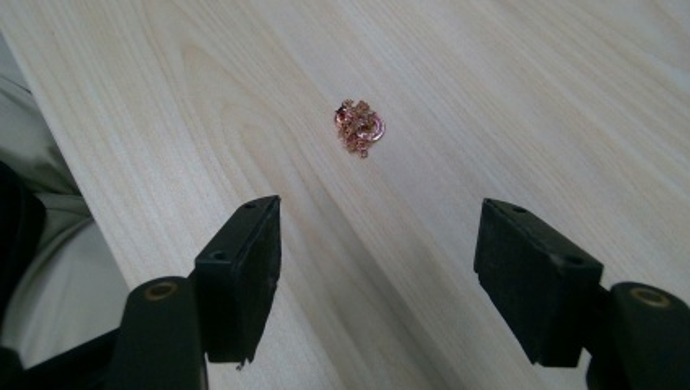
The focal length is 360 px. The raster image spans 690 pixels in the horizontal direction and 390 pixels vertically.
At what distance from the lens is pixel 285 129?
148mm

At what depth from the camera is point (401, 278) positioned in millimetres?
131

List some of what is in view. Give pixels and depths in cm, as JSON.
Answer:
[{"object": "pale wooden tabletop", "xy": [521, 98], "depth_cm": 14.6}]

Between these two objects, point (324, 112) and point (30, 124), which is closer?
point (324, 112)

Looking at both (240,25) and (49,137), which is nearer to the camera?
(240,25)

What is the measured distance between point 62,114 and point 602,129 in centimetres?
22.8

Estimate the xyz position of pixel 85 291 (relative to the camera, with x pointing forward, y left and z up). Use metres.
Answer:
(0.227, 0.167, -0.063)

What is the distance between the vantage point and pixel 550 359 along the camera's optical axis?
70mm

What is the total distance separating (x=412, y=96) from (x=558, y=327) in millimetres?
105

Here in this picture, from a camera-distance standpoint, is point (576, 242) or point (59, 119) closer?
point (576, 242)

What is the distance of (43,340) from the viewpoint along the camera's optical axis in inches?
8.69

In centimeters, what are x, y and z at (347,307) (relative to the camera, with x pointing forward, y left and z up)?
(12.9, -0.1, -4.1)

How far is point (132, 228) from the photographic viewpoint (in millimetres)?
140

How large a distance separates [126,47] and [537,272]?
186mm

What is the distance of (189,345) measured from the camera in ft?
0.175

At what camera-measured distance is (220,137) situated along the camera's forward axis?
0.148 metres

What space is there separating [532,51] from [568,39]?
1.6 cm

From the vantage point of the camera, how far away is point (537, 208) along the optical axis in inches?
5.30
